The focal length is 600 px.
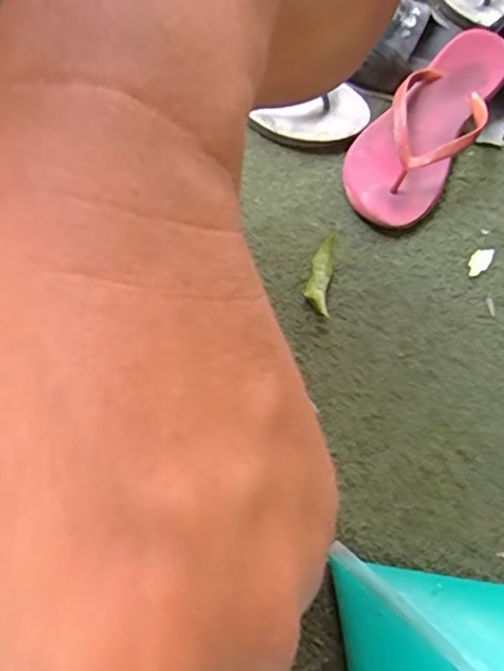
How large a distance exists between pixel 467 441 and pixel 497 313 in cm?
12.6

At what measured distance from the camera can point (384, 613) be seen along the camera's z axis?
409mm

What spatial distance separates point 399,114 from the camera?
587 millimetres

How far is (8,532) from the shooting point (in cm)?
6.9

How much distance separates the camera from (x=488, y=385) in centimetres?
53.0

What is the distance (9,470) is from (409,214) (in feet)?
1.841

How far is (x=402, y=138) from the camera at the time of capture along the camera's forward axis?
582 millimetres

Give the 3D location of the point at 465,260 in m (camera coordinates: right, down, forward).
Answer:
(0.197, -0.072, 0.580)

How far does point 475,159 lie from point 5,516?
25.63 inches

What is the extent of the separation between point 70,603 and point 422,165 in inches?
22.31

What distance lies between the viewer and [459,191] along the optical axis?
0.616 meters

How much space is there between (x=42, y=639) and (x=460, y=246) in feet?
1.888

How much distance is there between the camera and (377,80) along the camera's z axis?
2.134 ft

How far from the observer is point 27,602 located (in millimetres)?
66

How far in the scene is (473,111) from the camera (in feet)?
2.040

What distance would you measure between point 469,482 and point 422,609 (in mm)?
123

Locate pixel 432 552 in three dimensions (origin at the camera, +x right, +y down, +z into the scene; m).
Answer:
(0.130, 0.158, 0.470)

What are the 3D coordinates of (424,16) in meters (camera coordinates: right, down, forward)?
(0.189, -0.355, 0.666)
